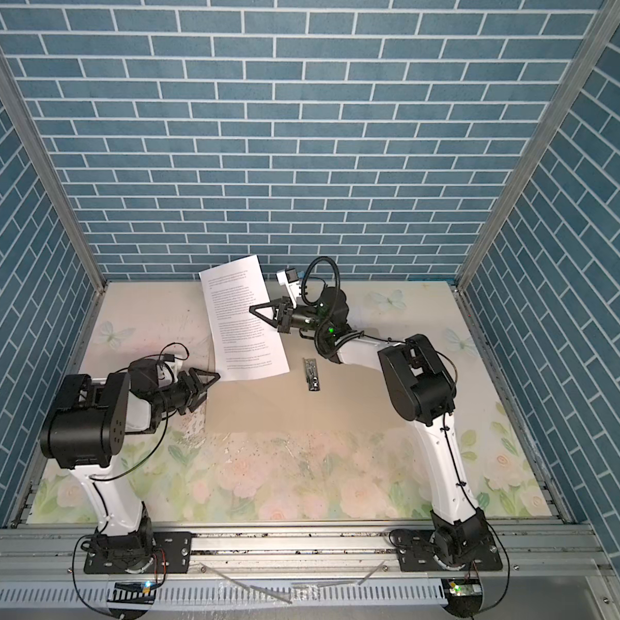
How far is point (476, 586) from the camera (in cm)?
73.7
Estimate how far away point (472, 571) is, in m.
0.729
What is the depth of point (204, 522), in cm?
80.1
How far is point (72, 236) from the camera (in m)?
1.116
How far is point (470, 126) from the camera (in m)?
0.902
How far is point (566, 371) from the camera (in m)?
0.842
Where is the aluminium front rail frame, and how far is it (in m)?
(234, 573), 0.740 m
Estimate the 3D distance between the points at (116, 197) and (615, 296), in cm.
115.6
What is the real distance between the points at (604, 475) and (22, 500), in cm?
122.7
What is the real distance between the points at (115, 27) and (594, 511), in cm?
136.7
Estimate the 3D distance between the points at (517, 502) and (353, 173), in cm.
85.1
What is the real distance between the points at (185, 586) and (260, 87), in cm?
102.5
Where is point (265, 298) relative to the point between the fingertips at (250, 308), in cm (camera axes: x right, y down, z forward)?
3.5, -2.5, -0.7
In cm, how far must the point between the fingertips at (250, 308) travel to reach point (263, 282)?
7.1
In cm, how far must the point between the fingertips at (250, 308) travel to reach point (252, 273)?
8.6
